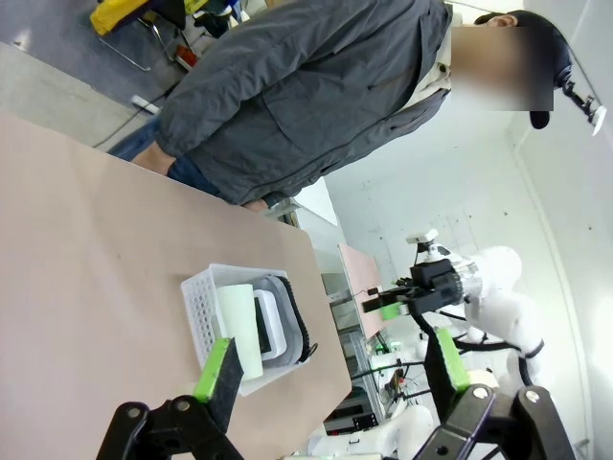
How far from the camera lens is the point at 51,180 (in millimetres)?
373

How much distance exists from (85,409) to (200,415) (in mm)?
355

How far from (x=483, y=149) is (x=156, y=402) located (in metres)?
4.371

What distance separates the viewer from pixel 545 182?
3117 millimetres

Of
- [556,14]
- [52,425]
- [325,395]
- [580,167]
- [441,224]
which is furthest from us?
[441,224]

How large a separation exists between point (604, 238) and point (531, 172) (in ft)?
4.561

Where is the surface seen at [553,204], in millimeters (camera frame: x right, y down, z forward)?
(2570, -468, 3089)

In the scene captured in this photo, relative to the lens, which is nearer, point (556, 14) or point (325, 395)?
point (325, 395)

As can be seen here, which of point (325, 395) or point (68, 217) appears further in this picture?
point (325, 395)

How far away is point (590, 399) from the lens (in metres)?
2.780

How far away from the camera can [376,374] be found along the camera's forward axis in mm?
2140

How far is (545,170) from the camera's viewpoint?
3.037 m

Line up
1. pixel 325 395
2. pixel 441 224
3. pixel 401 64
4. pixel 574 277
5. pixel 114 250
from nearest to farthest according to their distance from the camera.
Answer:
1. pixel 114 250
2. pixel 401 64
3. pixel 325 395
4. pixel 574 277
5. pixel 441 224

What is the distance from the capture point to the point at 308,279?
3.906 ft

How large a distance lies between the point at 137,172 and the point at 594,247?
347.9 cm

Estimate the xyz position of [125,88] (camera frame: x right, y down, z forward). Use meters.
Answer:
(-1.345, -1.141, 2.043)

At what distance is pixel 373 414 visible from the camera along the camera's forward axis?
2098 millimetres

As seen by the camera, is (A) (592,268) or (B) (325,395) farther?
(A) (592,268)

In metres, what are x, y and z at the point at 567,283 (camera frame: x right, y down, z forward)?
(2.825, 0.390, 3.128)

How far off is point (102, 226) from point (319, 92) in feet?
1.457

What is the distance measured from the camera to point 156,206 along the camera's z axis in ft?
1.908

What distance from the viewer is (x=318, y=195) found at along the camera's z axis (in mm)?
1876

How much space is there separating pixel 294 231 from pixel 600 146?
2555 millimetres
